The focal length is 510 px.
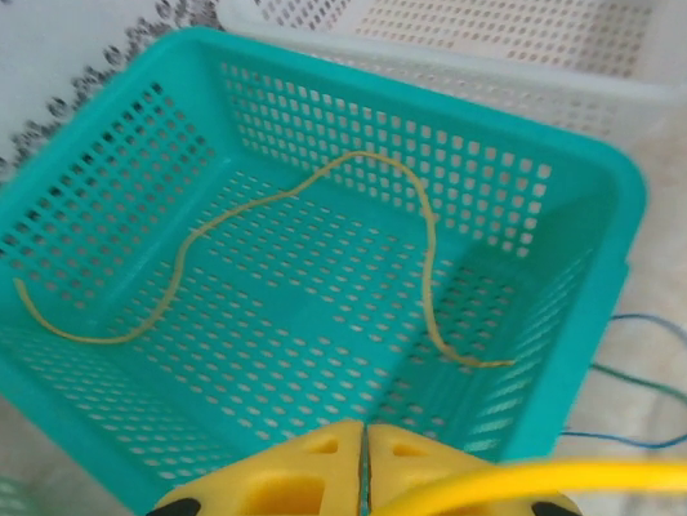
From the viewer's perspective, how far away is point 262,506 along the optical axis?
7.3 cm

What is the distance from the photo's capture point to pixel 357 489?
0.068 metres

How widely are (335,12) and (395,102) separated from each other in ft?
0.760

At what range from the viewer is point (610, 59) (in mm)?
409

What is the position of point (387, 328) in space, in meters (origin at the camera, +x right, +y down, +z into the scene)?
(0.030, 0.047, 0.340)

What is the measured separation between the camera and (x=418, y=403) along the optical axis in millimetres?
310

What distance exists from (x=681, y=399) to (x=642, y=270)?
0.277ft

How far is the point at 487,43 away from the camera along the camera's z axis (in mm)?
448

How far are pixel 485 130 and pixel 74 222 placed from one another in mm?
286

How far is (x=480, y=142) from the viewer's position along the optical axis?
287mm

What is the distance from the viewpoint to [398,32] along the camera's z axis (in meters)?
0.479

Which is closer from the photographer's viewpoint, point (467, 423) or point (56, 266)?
point (467, 423)

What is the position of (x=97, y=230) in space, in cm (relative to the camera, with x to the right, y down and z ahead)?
(-18.1, -2.0, 37.8)

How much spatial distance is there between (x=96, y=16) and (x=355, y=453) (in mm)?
409

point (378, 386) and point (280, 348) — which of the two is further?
point (280, 348)

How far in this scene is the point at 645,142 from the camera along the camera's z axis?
37.0 centimetres

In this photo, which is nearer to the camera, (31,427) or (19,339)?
(19,339)
